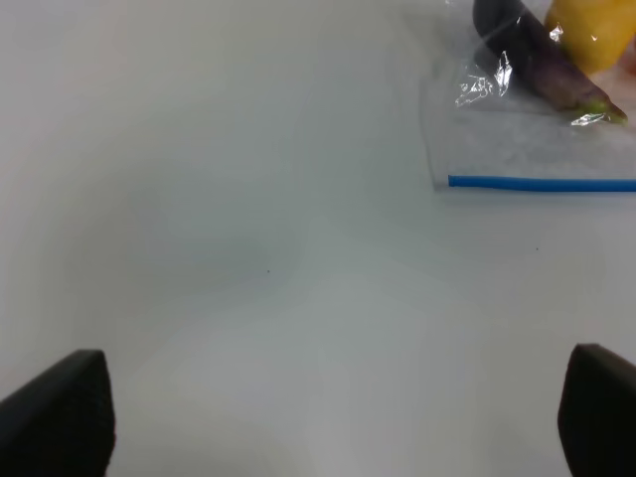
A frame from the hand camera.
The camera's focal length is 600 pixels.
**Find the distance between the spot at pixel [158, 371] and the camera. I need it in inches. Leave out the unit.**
14.5

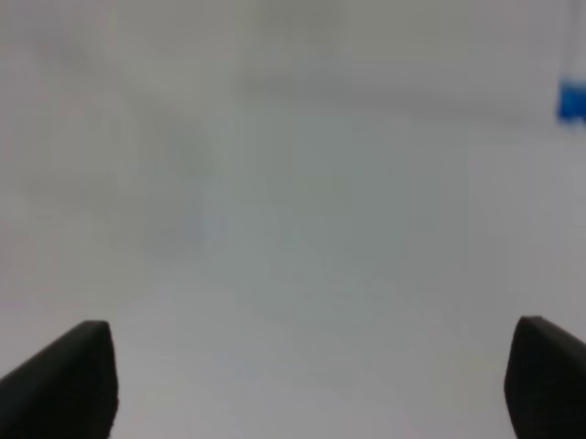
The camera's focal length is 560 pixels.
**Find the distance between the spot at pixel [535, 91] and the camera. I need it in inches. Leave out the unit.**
9.0

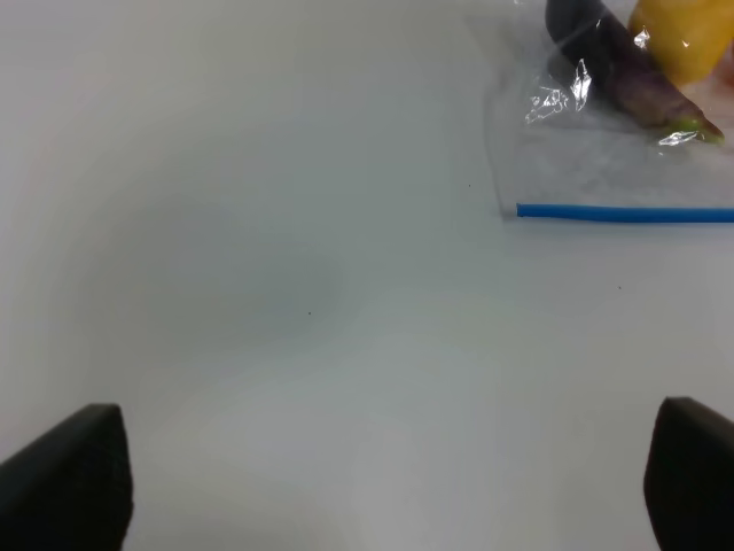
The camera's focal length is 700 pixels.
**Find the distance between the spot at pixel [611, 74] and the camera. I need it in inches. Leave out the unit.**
16.5

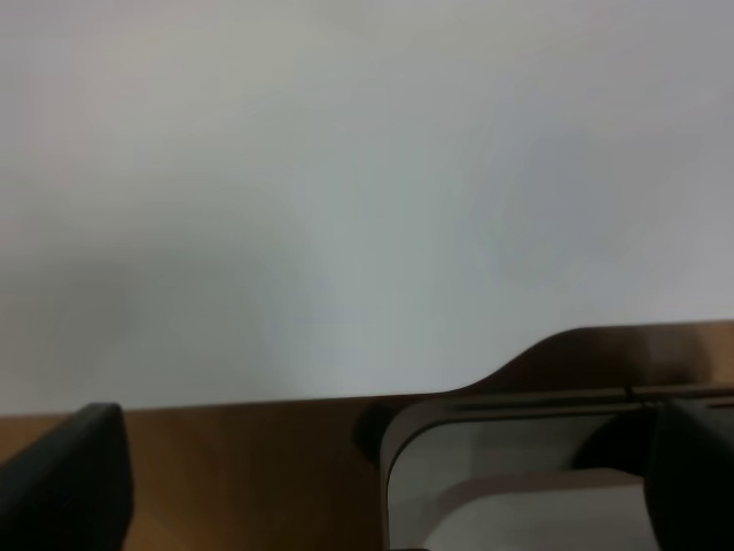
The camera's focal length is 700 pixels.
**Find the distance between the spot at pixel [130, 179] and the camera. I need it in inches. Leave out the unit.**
10.2

